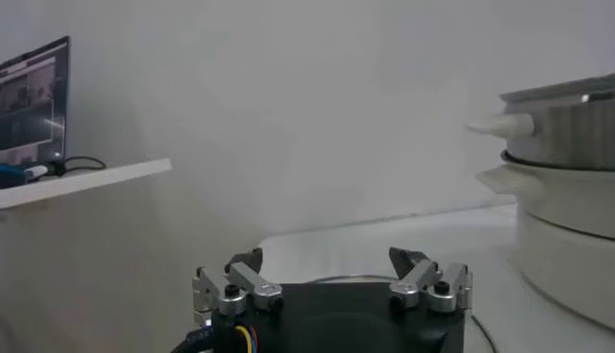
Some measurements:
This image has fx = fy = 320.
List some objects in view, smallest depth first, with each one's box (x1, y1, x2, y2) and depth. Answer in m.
- white wall shelf: [0, 159, 172, 209]; 0.324 m
- laptop: [0, 36, 70, 168]; 0.648 m

